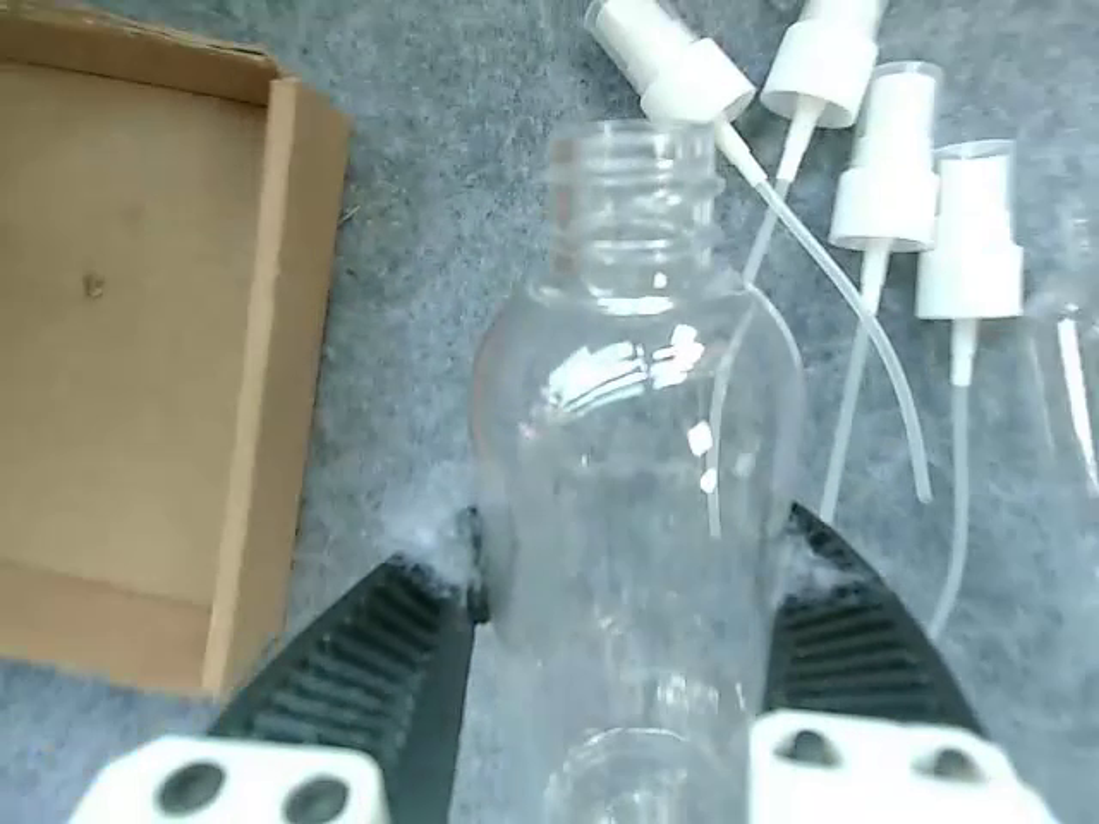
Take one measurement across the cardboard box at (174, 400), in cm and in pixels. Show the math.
Actual size ≈ 15.4 cm
Endpoints: (174, 33), (174, 690)
Apparent size = 690 − 33 = 657 px
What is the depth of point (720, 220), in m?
0.20
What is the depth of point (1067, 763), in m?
0.22
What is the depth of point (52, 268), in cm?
21.5
